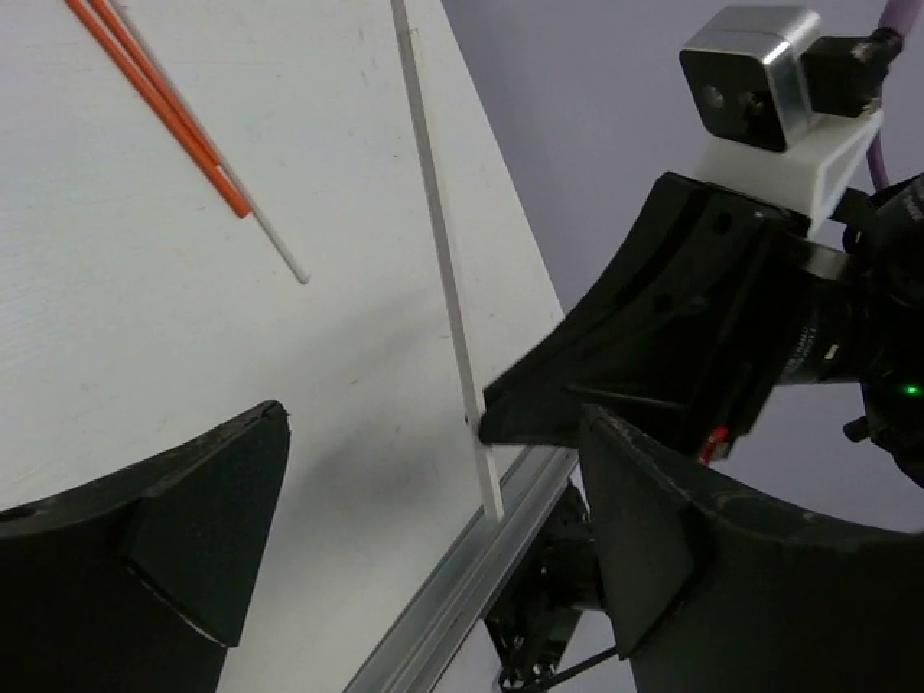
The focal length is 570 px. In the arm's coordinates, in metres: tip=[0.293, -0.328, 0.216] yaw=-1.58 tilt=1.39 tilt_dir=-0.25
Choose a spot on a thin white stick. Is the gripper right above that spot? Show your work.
Thin white stick: at (472, 400)
Where the gripper would land: (102, 485)
Error right in the image ~ 0.047 m
Error up in the image ~ 0.019 m
Image right, in the arm's axes = (cos(yaw), sin(yaw)) = (cos(-1.58), sin(-1.58)) = (-0.009, -1.000)
Image up, in the arm's axes = (-sin(yaw), cos(yaw)) = (1.000, -0.009)
Move = error right * image right + error up * image up = 0.047 * (-0.009, -1.000) + 0.019 * (1.000, -0.009) = (0.019, -0.047) m
New position = tip + move = (0.293, -0.328) + (0.019, -0.047) = (0.312, -0.375) m
Length of the move = sqrt(0.019**2 + (-0.047)**2) = 0.051 m
Lined up (within 0.02 m)? 0.051 >= 0.02, so no
